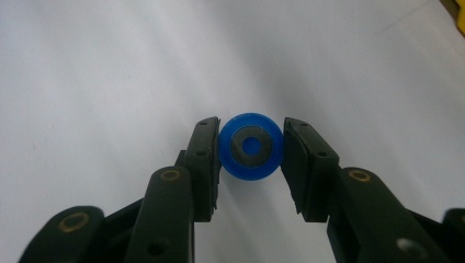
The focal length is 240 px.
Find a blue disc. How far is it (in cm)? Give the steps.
Location: (250, 134)
Edges: (251, 113), (251, 180)
Size in the image = 180 - 113 = 67 px
Real size: about 2.5 cm
Depth = focal length * real size / size in the image = 240 * 2.5 / 67 = 9.0 cm
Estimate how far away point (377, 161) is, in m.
0.137
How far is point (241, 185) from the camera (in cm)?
12.8
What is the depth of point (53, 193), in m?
0.119
